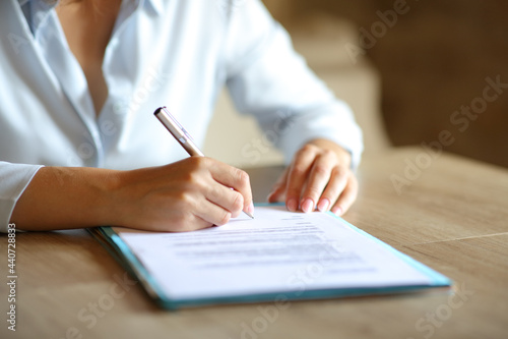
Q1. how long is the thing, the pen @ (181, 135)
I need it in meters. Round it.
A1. Estimated 0.13 meters.

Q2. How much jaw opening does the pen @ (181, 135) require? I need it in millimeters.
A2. Somewhere near 11 millimeters.

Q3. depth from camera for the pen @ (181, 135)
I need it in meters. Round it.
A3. Around 0.83 meters.

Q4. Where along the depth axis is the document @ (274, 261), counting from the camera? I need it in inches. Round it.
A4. Approximately 28 inches.

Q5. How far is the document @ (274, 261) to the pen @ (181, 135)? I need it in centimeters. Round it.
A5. approx 17 centimeters

